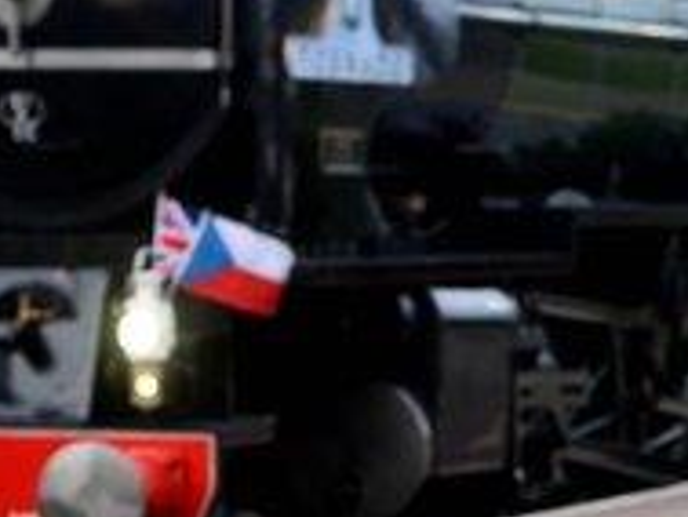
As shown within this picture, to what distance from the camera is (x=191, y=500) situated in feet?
38.1

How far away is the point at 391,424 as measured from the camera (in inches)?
504

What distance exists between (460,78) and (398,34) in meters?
0.60

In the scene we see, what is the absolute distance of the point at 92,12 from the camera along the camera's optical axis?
1259 centimetres

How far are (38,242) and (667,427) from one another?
417cm

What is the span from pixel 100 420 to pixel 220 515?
614mm

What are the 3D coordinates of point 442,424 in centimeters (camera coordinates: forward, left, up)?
(1288, -40, -68)

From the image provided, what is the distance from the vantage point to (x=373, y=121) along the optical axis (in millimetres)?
12982

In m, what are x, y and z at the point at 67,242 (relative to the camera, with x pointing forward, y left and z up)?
(12.61, 1.10, 0.06)

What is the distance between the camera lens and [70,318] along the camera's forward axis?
1252 cm

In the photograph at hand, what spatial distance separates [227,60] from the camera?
12284 millimetres

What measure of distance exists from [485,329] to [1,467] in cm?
232

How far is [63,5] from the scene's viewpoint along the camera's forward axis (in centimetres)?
1266

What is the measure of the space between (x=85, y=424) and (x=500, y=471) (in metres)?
2.12

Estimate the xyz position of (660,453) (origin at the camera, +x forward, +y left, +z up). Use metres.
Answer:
(15.42, -1.56, -0.96)

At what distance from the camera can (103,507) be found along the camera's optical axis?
11.3m

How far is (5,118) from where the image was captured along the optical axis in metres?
12.9
